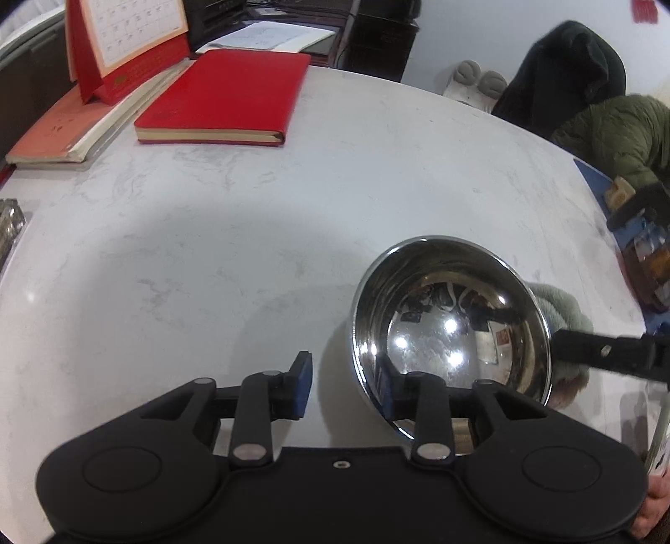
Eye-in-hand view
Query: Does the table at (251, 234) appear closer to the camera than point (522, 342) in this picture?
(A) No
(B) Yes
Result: A
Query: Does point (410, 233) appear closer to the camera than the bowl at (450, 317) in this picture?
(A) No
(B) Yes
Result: A
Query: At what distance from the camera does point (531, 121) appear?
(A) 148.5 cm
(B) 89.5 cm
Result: B
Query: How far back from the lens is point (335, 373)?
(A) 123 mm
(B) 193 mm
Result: B
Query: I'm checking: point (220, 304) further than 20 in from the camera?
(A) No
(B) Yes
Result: A
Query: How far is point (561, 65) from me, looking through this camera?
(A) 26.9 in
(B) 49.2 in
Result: A
